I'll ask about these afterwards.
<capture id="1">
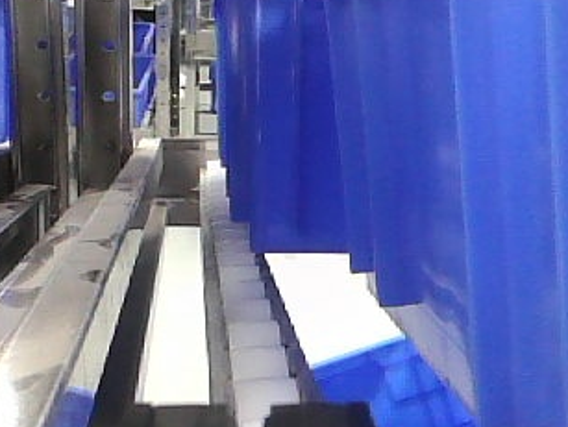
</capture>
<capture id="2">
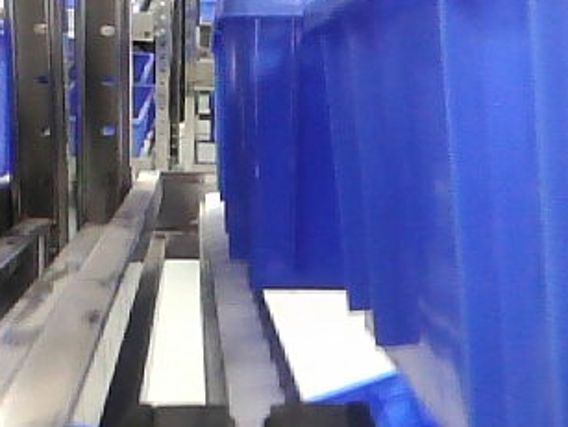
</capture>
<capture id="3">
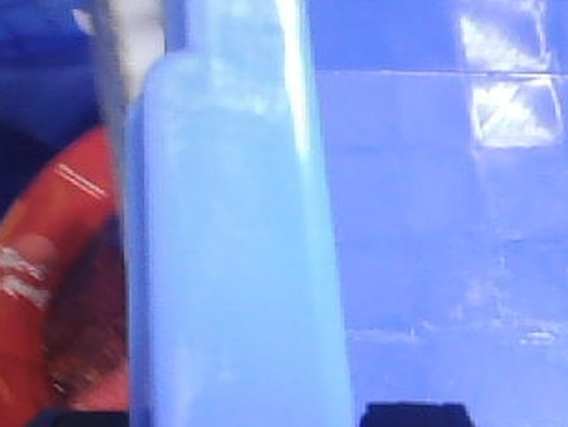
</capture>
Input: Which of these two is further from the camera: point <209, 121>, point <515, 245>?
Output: Point <515, 245>
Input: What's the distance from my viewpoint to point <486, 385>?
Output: 11 inches
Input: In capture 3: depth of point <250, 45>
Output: 4 inches
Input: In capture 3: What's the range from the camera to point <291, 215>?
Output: 4 inches
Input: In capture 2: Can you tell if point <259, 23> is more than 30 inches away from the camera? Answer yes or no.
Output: No
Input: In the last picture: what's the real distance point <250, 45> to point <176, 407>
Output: 2 inches
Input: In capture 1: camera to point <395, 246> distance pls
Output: 15 inches
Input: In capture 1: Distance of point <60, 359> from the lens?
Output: 11 inches
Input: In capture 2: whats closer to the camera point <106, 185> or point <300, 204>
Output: Point <300, 204>
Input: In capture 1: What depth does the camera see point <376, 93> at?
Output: 15 inches
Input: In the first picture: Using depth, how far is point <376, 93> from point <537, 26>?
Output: 6 inches
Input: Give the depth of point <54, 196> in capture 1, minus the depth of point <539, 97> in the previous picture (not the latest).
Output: 24 inches
